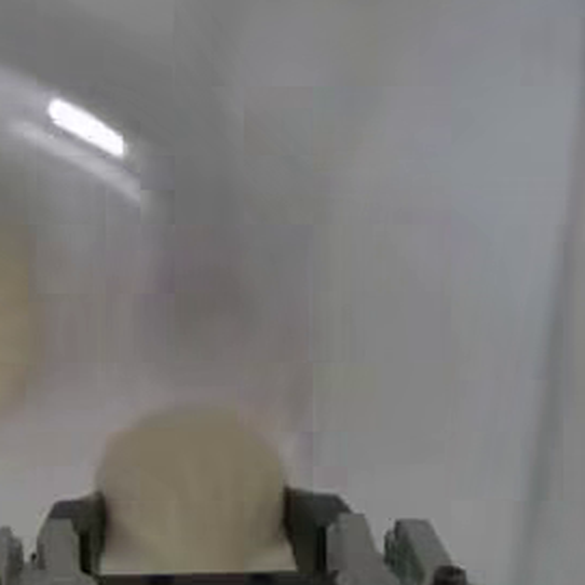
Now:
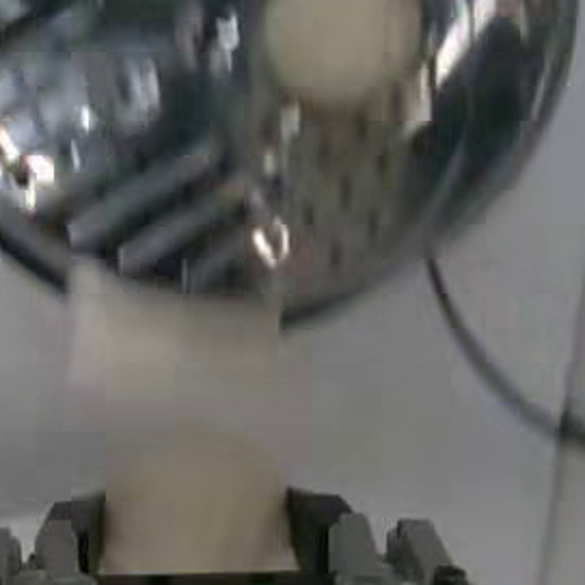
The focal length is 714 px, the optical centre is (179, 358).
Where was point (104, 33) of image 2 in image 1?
out of view
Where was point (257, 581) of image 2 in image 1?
on the gripper
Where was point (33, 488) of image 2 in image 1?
out of view
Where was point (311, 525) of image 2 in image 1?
on the gripper
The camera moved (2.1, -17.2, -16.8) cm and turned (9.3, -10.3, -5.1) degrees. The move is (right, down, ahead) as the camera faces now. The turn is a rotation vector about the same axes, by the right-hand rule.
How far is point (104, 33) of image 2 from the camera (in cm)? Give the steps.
In image 1: out of view, so can't triangulate
Estimated depth: about 35.2 cm
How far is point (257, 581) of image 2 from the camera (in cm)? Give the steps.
In image 1: it moves with the camera, so can't triangulate
Estimated depth: about 16.5 cm
